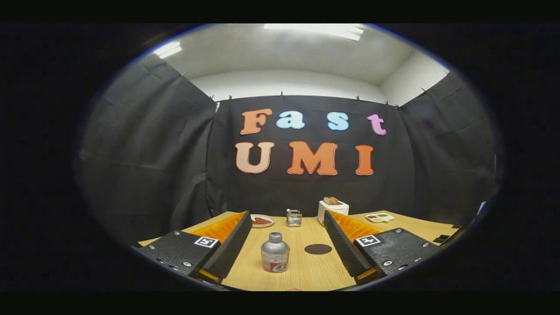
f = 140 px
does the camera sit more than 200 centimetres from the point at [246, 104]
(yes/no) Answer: no
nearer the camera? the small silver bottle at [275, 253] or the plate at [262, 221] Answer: the small silver bottle
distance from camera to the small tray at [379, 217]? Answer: 72.6 centimetres
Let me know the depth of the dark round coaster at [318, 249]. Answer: 46.6 centimetres
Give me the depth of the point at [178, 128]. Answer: 81.2 centimetres
